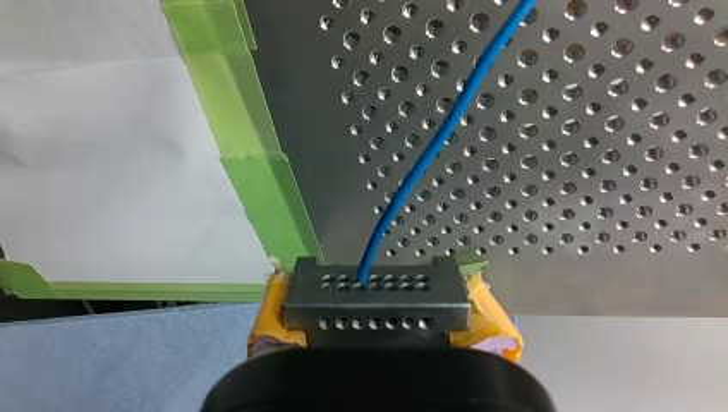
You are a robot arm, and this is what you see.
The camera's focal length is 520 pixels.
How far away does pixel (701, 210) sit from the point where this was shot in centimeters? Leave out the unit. 28.6
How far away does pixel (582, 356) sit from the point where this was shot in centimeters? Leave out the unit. 51.1
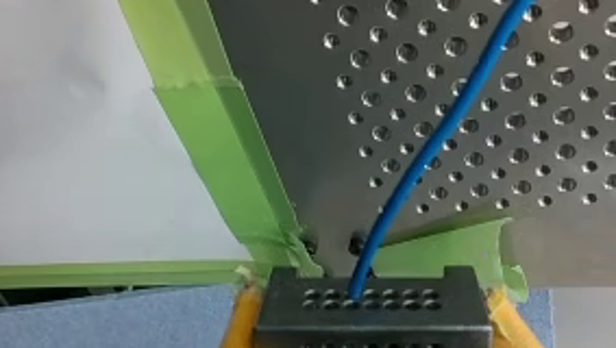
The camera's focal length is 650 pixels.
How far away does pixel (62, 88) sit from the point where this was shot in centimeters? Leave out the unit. 33.7
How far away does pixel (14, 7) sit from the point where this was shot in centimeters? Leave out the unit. 31.1
